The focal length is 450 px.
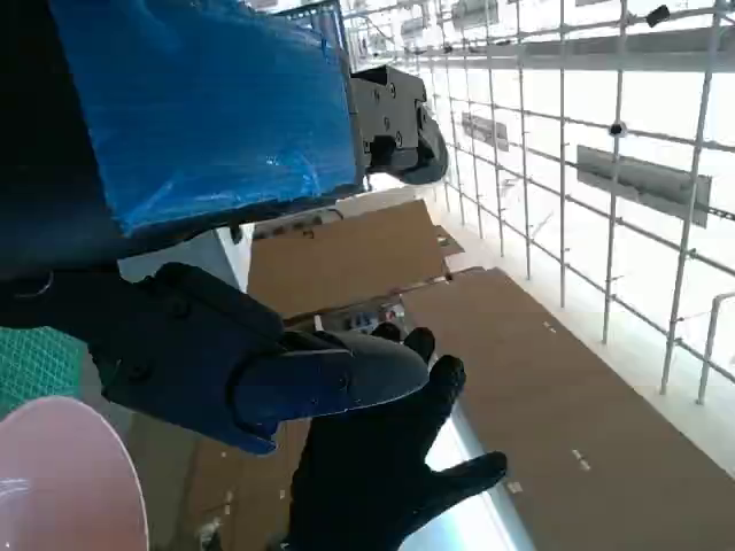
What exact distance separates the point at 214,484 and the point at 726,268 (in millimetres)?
3012

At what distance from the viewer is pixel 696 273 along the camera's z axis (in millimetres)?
2656

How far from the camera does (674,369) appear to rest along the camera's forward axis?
276.0 centimetres

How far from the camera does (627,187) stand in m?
2.980

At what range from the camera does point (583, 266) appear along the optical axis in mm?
3614

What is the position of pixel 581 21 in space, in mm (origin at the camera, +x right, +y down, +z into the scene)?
(1433, -1712, 2965)

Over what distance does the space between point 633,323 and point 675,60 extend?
5.508 feet

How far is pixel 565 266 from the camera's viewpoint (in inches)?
148.73

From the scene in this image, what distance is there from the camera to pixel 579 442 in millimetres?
2107

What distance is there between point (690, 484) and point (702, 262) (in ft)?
4.418

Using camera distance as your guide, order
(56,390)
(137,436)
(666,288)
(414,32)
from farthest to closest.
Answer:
(414,32) → (666,288) → (137,436) → (56,390)

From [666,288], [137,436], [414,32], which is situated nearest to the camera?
[137,436]

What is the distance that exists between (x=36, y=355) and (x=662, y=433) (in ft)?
8.056

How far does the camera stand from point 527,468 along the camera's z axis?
2.042 m

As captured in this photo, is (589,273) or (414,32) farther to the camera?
(414,32)

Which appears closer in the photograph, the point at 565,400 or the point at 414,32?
the point at 565,400

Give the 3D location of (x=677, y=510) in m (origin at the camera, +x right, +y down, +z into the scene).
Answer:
(1.244, 0.929, 1.785)

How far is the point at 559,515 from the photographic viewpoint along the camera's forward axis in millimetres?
1841

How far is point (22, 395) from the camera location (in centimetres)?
40.2

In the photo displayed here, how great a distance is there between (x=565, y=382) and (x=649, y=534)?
32.19 inches

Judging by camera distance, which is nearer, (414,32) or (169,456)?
(169,456)

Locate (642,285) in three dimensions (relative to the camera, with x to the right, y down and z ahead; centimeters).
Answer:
(190.2, 4.8, 307.6)

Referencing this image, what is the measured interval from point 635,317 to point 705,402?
2.446ft
